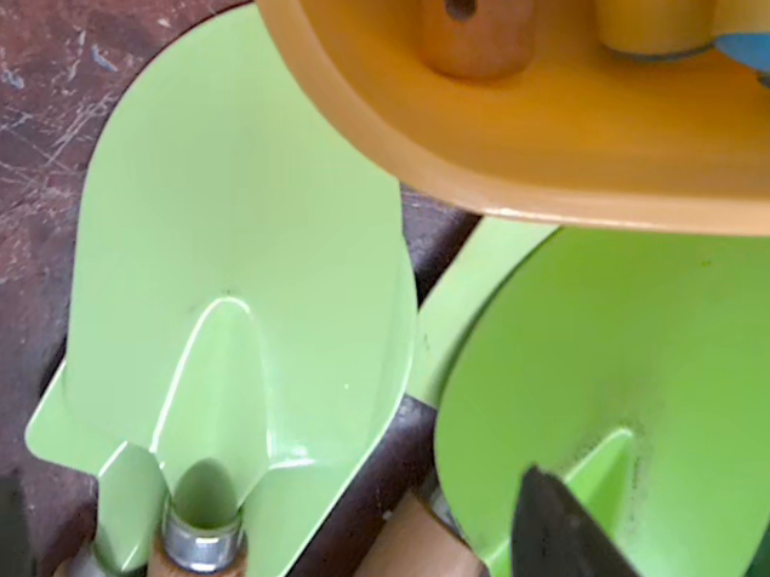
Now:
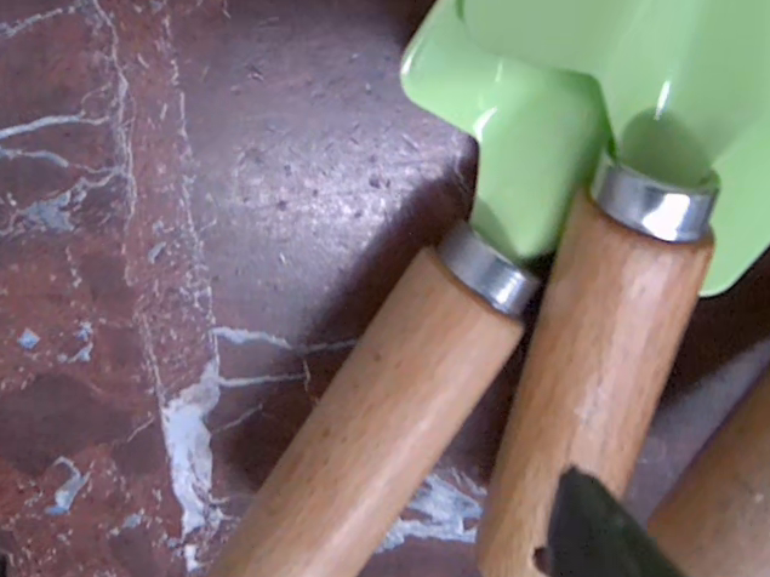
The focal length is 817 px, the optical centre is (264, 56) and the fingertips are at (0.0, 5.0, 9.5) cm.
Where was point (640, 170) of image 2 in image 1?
[186, 519]
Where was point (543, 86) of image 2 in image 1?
[131, 446]
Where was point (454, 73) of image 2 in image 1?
[64, 439]
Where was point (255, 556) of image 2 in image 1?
out of view
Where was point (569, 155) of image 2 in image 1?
[151, 497]
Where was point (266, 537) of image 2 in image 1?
out of view
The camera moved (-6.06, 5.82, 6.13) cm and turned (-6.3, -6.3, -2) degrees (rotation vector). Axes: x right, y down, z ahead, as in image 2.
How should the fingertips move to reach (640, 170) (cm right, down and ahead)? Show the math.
Same point in image 1: (186, 519)
Lens distortion: small
Without the rotation = (186, 519) rotated by (6.3, 6.3, 2) degrees = (264, 404)
Shift in x = 264 - 640 = -376 px
Pixels from centre = 264 - 264 = 0 px
Depth = (focal length * move right - pixels from centre * move ahead) / shift = (817 * (-6.06) - 0 * 6.13) / (-376) = (-4951.02 - 0) / (-376) = -4951.02 / (-376) = 13.2 cm
Right of the camera = (x - centre x) * depth / focal length = (640 - 264) * 13.2 / 817 = 6.1 cm
Down from the camera = (y - centre y) * depth / focal length = (170 - 56) * 13.2 / 817 = 1.8 cm
Offset = (right, down, depth) - fingertips = (6.1, 1.8, 13.2) - (0.0, 5.0, 9.5) = (6.1, -3.2, 3.7) cm
If I closed now, would that point be between the fingertips? no
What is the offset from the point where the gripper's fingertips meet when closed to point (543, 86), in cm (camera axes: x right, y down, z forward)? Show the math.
Same point in image 1: (131, 446)
Lens distortion: small
Without the rotation = (131, 446) rotated by (6.3, 6.3, 2) degrees = (215, 334)
Shift in x = 215 - 543 = -328 px
Pixels from centre = 215 - 264 = -49 px
Depth = (focal length * move right - pixels from centre * move ahead) / shift = (817 * (-6.06) - (-49) * 6.13) / (-328) = (-4951.02 - (-300.37)) / (-328) = -4650.65 / (-328) = 14.2 cm
Right of the camera = (x - centre x) * depth / focal length = (543 - 264) * 14.2 / 817 = 4.8 cm
Down from the camera = (y - centre y) * depth / focal length = (86 - 56) * 14.2 / 817 = 0.5 cm
Offset = (right, down, depth) - fingertips = (4.8, 0.5, 14.2) - (0.0, 5.0, 9.5) = (4.8, -4.5, 4.7) cm
If I closed now, would that point be between the fingertips? no
